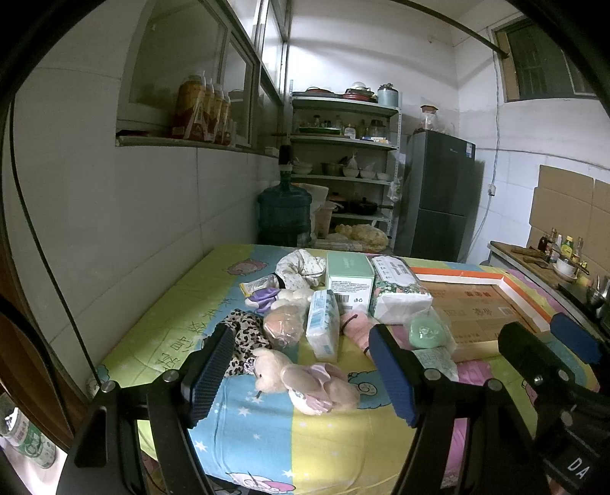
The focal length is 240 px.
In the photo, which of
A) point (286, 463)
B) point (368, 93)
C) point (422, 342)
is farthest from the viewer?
point (368, 93)

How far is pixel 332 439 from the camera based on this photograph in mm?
161

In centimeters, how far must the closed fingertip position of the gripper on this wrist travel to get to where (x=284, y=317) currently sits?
14.0

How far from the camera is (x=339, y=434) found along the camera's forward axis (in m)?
0.165

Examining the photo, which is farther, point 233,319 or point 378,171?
point 378,171

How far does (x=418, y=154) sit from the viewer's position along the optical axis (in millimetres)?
1747

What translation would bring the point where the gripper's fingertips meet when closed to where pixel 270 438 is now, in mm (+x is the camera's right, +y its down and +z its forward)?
(-28, 116, 29)

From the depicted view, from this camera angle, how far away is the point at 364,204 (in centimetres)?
207.5

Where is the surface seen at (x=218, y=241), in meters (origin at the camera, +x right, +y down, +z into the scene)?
(-0.245, -0.068, 0.640)

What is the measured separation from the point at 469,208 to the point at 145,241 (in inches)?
95.59

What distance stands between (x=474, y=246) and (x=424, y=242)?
61.9 centimetres

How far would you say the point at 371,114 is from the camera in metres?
1.898

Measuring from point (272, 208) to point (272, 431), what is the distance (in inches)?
39.51

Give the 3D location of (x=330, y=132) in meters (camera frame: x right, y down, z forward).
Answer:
(0.239, -1.162, 1.802)

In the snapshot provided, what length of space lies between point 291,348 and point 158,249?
0.285 m

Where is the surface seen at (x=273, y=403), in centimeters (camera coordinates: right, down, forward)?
(-2.9, 13.4, 19.5)

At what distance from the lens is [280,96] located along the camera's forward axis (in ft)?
5.748

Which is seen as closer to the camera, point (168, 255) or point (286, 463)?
point (286, 463)

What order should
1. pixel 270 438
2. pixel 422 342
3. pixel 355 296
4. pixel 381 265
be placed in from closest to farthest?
pixel 270 438 → pixel 422 342 → pixel 355 296 → pixel 381 265

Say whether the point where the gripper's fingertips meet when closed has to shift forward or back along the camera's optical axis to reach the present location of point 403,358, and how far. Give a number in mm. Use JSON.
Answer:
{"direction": "back", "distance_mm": 47}

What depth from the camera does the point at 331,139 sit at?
1.807m

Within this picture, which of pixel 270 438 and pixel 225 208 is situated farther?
pixel 225 208

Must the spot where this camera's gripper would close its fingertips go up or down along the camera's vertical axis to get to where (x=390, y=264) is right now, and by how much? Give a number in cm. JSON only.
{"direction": "up", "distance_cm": 3.6}

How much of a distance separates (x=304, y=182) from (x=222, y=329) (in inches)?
83.31

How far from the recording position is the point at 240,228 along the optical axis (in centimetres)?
85.6

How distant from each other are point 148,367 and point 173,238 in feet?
0.873

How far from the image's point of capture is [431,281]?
1.406ft
